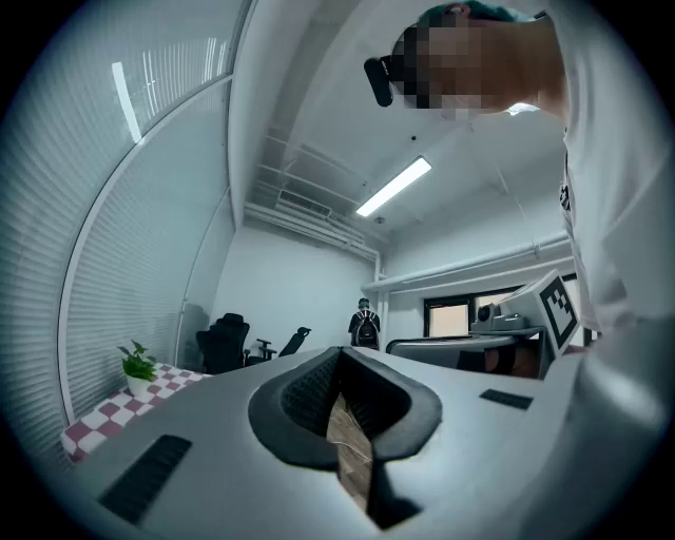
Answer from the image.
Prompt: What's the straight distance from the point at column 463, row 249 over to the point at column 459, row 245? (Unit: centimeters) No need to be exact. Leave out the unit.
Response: 11

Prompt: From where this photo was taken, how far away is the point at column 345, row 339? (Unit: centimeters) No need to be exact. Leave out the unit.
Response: 308

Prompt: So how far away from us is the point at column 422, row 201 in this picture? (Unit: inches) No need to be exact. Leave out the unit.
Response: 99

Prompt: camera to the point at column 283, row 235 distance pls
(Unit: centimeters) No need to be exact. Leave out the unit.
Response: 292

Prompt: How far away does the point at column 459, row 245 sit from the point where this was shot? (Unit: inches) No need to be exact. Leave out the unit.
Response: 85

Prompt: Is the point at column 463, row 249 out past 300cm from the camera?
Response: Nope

